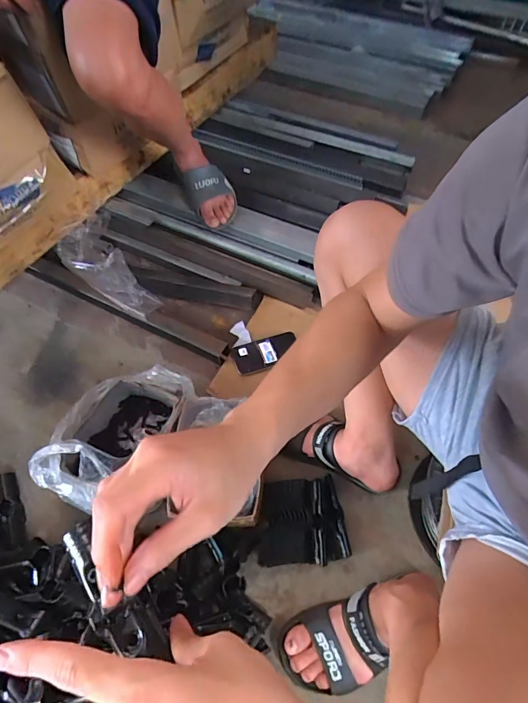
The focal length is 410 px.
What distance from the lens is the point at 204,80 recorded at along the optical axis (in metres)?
1.09

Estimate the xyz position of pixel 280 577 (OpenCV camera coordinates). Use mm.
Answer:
(26, 371, 673)

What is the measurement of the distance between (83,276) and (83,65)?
449 millimetres

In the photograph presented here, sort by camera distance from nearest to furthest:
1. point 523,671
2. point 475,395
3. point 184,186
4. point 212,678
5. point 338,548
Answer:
point 212,678 < point 523,671 < point 475,395 < point 338,548 < point 184,186

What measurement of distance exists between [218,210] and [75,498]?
0.67 m

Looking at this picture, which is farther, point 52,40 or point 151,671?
point 52,40

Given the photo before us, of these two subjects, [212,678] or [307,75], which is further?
[307,75]

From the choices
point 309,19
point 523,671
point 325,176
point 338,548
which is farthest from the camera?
point 309,19

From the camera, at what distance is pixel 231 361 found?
867 millimetres

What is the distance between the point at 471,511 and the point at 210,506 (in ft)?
1.24

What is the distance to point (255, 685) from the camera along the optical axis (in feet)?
0.70

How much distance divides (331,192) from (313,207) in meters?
0.07

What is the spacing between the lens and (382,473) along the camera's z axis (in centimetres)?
67.8

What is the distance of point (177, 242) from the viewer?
40.89 inches

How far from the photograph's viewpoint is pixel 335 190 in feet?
3.54

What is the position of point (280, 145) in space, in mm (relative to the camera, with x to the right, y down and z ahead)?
(48, -599, 1193)

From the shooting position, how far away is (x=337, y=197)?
3.515 feet

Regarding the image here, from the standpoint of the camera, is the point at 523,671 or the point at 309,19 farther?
the point at 309,19

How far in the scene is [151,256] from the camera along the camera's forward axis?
1.05m

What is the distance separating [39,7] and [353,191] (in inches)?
28.94

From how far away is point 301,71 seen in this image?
5.207ft

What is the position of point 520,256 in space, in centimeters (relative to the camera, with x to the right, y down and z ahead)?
(17.6, -6.5, 28.2)

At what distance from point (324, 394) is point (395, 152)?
964mm
